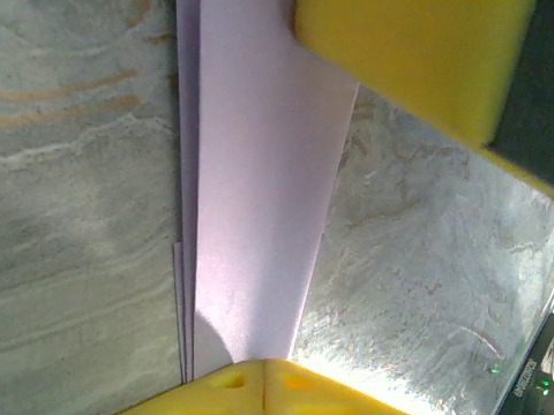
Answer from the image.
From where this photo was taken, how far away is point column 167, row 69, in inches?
About 2.6 in from the camera.
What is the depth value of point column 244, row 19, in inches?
I'd estimate 2.9 in.
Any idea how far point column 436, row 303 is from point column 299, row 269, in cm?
roughly 9.9 cm
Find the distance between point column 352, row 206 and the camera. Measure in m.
0.115 m from the camera.
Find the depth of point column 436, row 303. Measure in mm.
I'd say 176 mm.
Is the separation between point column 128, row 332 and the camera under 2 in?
no
